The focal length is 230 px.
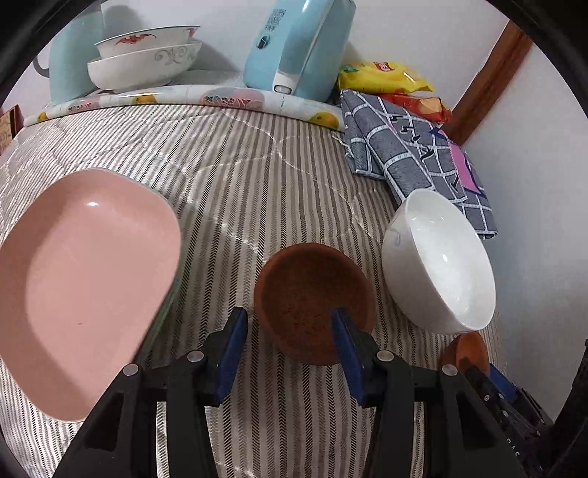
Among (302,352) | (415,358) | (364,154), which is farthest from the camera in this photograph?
(364,154)

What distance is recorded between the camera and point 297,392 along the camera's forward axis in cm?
11.7

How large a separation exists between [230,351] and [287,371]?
0.060 meters

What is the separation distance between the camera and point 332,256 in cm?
13.6

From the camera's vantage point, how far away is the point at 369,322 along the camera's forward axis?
12.4 cm

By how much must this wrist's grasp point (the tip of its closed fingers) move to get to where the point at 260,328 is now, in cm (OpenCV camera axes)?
(-1.8, 0.9, 0.1)

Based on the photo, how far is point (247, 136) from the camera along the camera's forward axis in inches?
8.49

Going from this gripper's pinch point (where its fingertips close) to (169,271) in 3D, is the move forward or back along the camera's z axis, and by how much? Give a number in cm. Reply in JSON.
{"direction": "back", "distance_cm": 3.8}

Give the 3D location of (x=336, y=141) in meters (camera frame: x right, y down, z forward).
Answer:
(0.059, -0.148, 0.261)

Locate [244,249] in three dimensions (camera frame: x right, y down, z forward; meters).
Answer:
(-0.032, -0.004, 0.153)

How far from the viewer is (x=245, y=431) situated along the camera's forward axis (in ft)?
0.321

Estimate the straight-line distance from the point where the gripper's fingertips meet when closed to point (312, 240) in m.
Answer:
0.066

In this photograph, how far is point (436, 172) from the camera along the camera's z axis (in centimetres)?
24.7

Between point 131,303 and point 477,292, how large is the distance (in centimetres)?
26.0

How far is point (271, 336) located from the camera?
104 mm

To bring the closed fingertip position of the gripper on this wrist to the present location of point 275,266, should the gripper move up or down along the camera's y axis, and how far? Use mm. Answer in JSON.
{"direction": "up", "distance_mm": 29}

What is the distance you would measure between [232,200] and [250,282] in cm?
6.9

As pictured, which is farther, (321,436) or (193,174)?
(193,174)

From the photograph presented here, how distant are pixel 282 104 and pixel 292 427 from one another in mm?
316

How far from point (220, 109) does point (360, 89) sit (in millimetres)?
228

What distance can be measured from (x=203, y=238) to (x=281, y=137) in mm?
155

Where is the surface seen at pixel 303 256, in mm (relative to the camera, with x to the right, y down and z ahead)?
(8, 0, 133)

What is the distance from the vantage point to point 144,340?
74 mm

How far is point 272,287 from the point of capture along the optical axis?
4.77 inches

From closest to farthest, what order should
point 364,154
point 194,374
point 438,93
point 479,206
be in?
1. point 194,374
2. point 364,154
3. point 479,206
4. point 438,93

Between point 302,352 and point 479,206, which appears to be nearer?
point 302,352

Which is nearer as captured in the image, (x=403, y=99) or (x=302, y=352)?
(x=302, y=352)
